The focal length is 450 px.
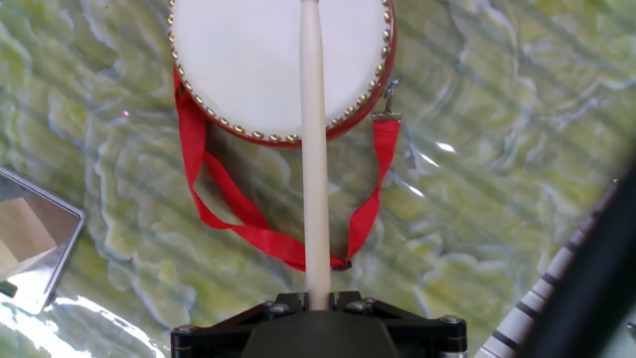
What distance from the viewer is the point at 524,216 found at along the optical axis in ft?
1.48

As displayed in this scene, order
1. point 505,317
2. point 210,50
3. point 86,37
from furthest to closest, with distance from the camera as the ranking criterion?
point 505,317
point 86,37
point 210,50

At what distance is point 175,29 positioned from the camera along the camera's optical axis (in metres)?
0.33

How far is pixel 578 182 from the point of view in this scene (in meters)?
0.45

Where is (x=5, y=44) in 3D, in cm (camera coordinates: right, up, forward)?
(-31.3, 13.9, 44.2)

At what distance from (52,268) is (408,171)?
0.38 m

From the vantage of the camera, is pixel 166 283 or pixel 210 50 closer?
pixel 210 50

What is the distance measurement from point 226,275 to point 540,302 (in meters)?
0.33

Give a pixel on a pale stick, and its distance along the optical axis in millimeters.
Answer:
[313, 149], 179 millimeters

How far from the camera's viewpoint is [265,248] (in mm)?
439

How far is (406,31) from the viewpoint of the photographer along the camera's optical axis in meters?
0.43

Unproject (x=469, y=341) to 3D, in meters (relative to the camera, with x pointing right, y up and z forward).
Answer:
(0.156, -0.165, 0.475)

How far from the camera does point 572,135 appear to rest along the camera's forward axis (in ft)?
1.44

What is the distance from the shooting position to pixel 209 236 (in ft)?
1.52

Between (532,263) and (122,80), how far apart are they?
44.9cm

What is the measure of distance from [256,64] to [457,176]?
0.23 m

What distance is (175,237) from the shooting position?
466 millimetres

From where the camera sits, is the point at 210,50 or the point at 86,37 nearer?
the point at 210,50
